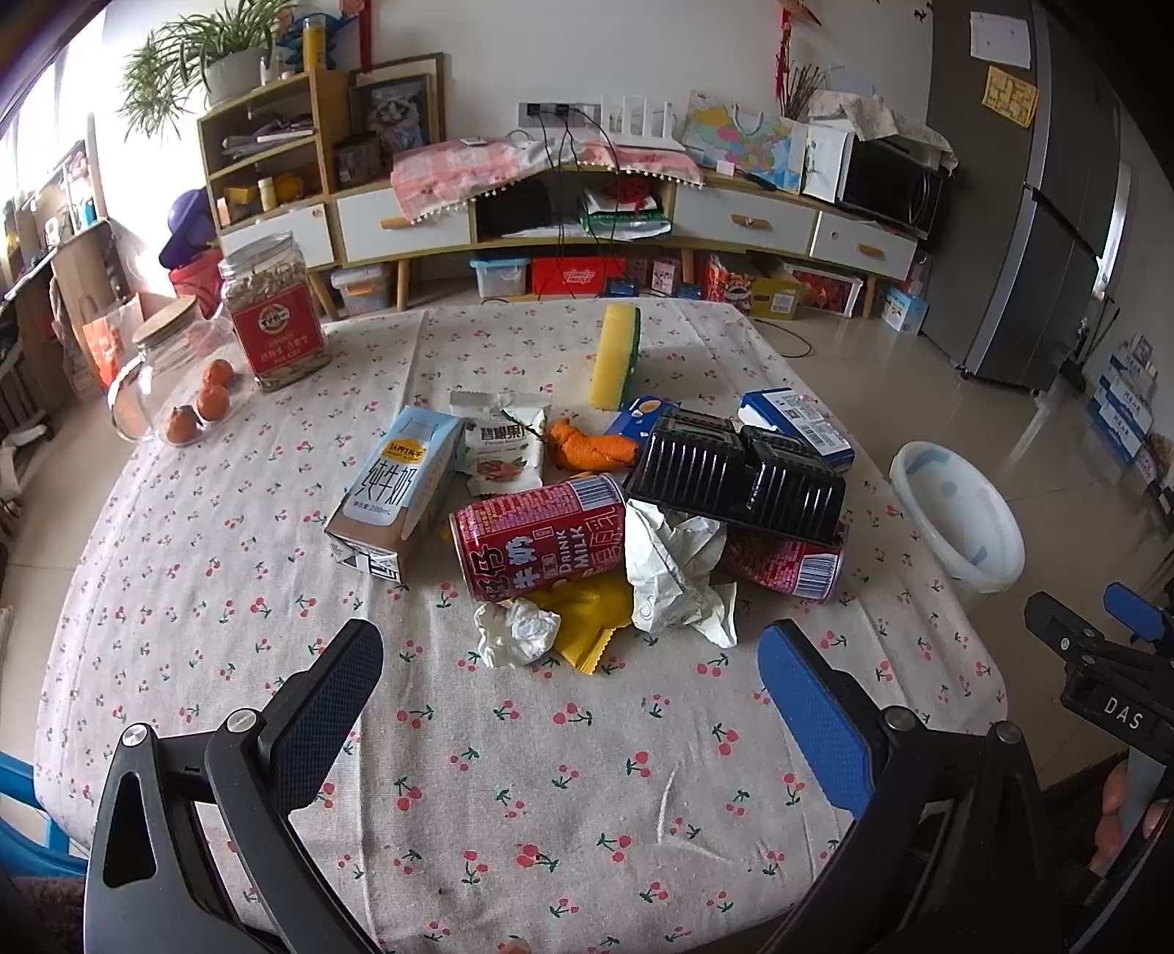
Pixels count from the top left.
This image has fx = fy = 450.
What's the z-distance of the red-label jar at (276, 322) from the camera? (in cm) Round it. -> 34 cm
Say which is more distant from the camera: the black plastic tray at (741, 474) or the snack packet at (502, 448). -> the snack packet
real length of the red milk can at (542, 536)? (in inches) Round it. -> 3 in
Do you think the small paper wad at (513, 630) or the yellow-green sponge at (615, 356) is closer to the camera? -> the small paper wad
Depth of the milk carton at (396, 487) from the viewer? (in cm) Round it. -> 24 cm
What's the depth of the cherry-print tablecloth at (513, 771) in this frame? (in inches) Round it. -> 7 in
